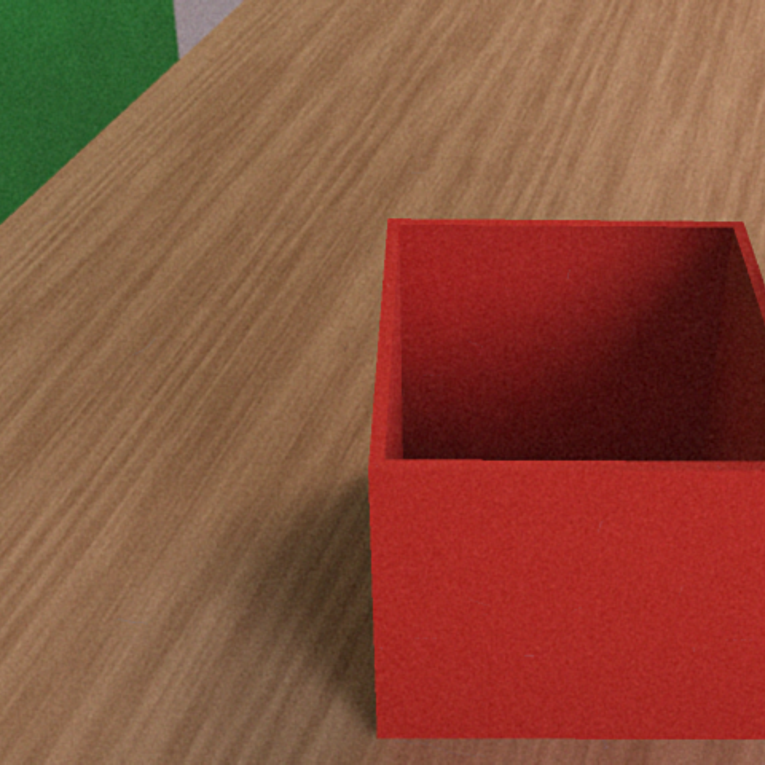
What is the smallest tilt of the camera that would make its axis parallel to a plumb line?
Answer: About 55 degrees.
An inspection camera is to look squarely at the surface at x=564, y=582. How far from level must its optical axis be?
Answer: About 0 degrees.
